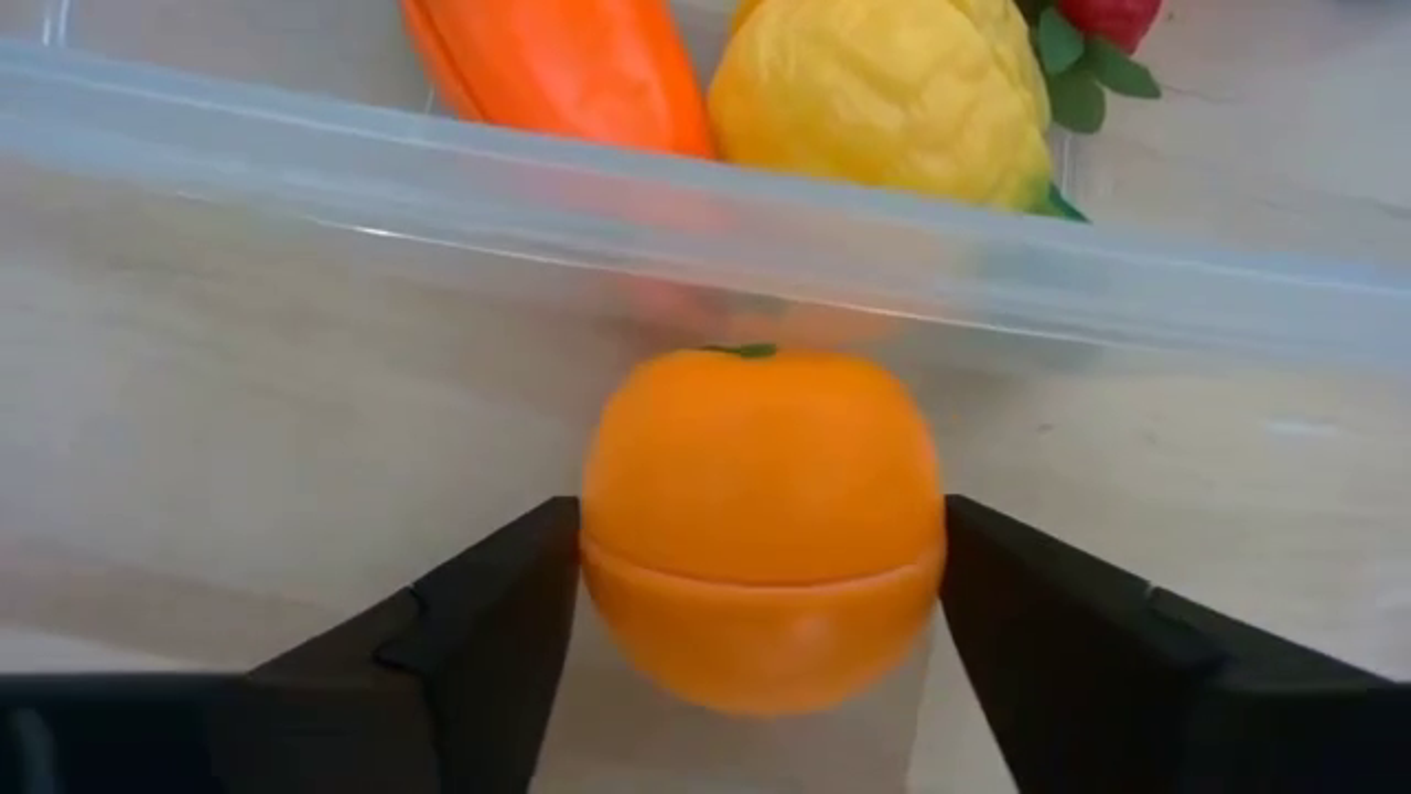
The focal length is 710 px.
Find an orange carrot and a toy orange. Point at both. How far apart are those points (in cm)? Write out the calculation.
Orange carrot: pixel (561, 67), depth ≈ 10.2 cm
Toy orange: pixel (766, 537), depth ≈ 8.6 cm
Difference in the image plane ≈ 7.0 cm
Depth difference = 10.2 - 8.6 = 1.6 cm
Straight-line distance = √(difference in the image plane² + depth difference²) = √(7.0² + 1.6²) = 7.2 cm
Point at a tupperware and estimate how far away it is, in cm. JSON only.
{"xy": [331, 320], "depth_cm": 13.4}
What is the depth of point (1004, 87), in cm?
10.1
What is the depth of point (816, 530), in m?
0.09
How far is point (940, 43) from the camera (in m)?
0.10
